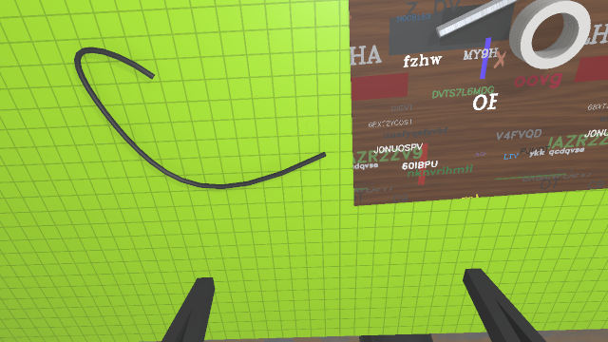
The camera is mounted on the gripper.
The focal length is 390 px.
Quick one: depth of the spot at (361, 189) in cm? Round it.
Answer: 38 centimeters
Distance from the spot at (361, 189) to the spot at (482, 130) in cm? Round it.
Answer: 12 centimeters
Report the depth value at the spot at (593, 199). I need it in cm. Round it.
Answer: 38 centimeters
